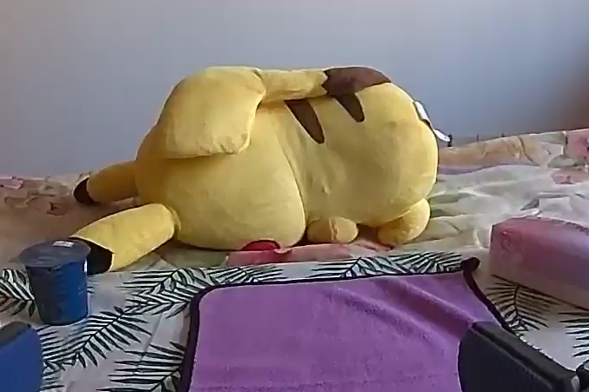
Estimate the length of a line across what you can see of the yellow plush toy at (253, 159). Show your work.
Real span ≈ 21.3 cm
Opposite edges: (246, 68), (261, 240)
Apparent span = √((261 - 246)² + (240 - 68)²) = 173 px
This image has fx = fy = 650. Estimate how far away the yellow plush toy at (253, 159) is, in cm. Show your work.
Distance = focal length · real span / apparent span = 650 · 21.3 / 173 = 80.0 cm
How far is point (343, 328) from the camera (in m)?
0.552
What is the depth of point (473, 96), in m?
1.804
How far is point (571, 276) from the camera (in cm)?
55.8
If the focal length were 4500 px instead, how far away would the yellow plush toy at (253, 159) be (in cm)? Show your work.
Distance = focal length · real span / apparent span = 4500 · 21.3 / 173 = 554.0 cm
